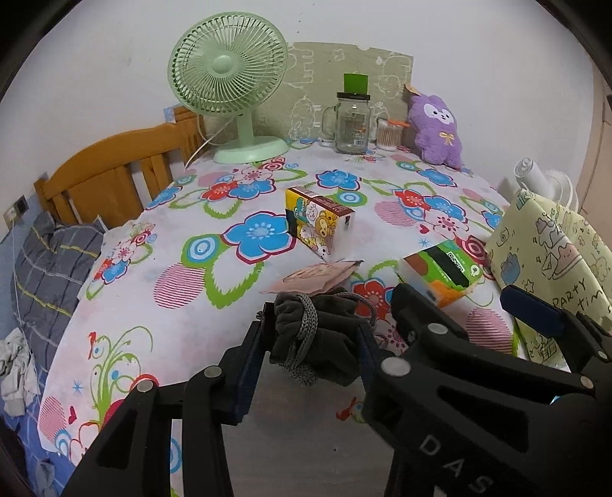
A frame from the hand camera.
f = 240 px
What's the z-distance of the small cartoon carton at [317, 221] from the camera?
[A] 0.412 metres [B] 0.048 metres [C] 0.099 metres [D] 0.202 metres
D

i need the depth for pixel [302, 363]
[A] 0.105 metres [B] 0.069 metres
A

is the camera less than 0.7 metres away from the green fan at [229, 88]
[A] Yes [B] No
A

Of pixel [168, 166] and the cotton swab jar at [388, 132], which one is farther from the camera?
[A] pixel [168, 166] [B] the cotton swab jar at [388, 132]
A

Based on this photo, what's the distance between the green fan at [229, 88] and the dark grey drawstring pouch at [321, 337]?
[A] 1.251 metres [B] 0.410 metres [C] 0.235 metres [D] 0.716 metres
B

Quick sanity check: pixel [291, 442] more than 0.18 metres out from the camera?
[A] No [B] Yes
A

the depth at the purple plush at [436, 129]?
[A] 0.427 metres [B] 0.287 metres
A

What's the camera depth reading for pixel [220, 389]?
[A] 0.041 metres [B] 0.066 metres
B

